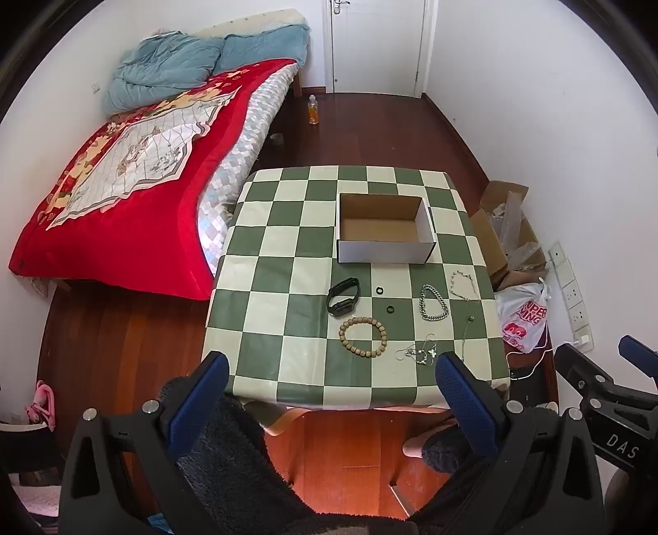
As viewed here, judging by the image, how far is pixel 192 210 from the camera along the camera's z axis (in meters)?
0.53

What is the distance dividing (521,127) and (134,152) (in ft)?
5.95

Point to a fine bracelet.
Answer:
(464, 285)

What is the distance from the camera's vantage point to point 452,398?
0.296 ft

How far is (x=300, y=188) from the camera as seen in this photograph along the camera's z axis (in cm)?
60.5

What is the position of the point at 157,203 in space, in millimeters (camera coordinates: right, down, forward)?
(-459, -200, 531)

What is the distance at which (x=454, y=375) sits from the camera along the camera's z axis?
9.0cm

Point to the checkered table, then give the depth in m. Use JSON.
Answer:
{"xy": [280, 288], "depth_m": 0.471}

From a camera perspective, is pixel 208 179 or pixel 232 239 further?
pixel 208 179

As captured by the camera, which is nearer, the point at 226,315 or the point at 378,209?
the point at 226,315

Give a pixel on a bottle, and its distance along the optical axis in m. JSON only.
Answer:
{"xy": [313, 110], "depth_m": 1.531}

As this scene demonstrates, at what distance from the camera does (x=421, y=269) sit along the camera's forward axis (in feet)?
1.59

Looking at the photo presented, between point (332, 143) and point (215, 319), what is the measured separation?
143.1cm

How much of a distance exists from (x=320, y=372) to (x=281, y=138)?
157.0 centimetres

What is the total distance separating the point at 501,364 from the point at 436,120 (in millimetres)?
2098

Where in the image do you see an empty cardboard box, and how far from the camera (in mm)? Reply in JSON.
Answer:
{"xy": [385, 231], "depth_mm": 530}

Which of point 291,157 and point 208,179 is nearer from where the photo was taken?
point 208,179

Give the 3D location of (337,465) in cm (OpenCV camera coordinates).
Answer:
(2.1, 60.3, 65.6)

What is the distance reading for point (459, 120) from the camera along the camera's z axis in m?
1.40

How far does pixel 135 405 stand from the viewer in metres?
0.71

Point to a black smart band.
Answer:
[344, 296]

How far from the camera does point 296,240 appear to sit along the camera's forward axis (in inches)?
20.65

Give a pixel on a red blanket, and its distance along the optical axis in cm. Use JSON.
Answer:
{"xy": [147, 230], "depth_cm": 53.5}
